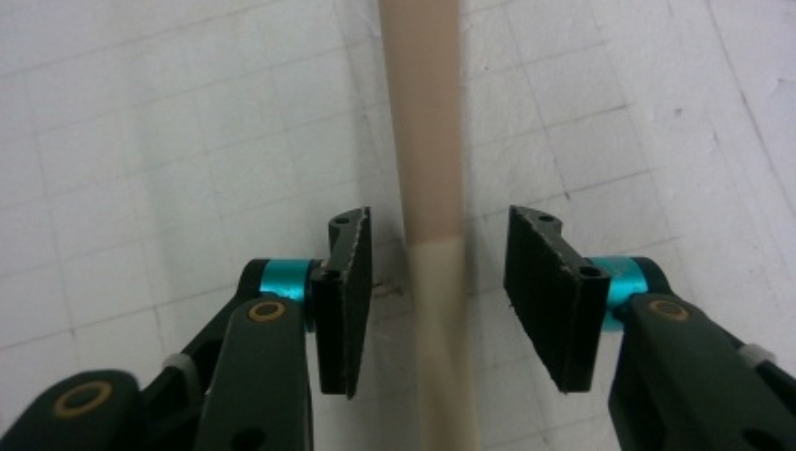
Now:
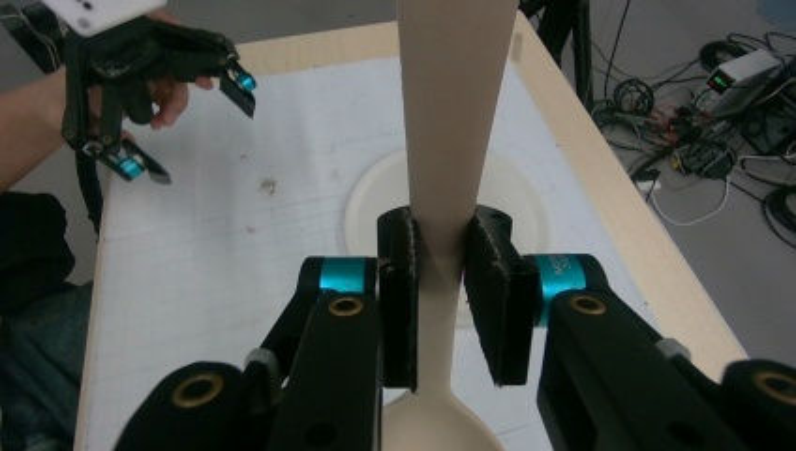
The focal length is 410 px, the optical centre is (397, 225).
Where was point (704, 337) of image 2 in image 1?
out of view
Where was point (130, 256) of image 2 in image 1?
out of view
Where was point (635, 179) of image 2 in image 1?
out of view
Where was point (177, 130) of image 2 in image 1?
out of view
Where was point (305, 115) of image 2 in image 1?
out of view
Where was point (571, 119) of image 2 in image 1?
out of view
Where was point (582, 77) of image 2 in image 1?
out of view
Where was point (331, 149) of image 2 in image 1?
out of view
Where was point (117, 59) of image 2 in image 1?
out of view
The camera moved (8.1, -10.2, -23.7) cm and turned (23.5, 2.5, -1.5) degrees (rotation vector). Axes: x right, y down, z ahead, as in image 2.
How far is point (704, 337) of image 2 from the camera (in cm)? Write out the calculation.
Match in image 1: out of view, so can't triangulate
Estimated depth ~ 37.5 cm
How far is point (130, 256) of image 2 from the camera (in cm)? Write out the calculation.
Match in image 1: out of view, so can't triangulate
Estimated depth ~ 40.2 cm
